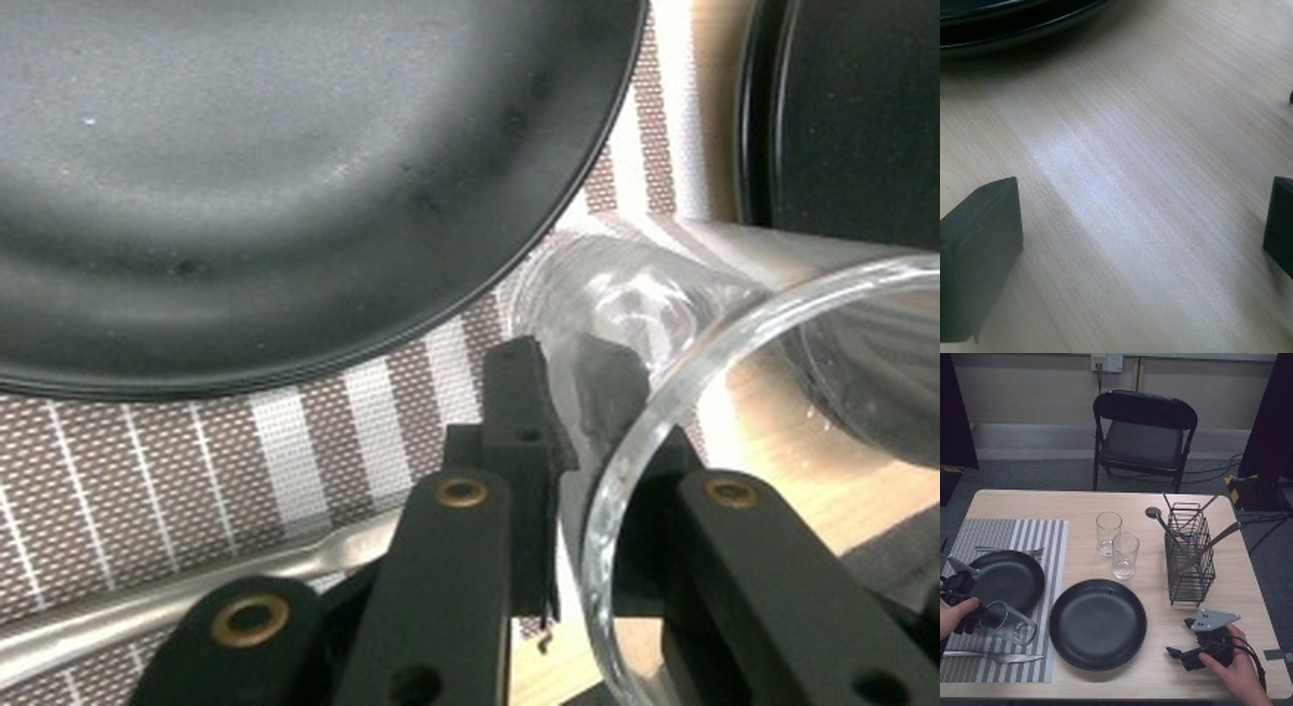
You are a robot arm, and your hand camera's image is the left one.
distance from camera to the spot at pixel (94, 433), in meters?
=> It's roughly 0.140 meters from the lens.
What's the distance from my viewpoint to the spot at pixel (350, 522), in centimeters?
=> Approximately 16.7 centimeters.
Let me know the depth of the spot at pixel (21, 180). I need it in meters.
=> Roughly 0.120 meters.
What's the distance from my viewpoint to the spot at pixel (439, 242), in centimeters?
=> Depth: 14.8 centimeters.
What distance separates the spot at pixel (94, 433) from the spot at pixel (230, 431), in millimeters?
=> About 27 millimeters, straight-line.
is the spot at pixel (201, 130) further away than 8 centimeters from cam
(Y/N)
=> Y.
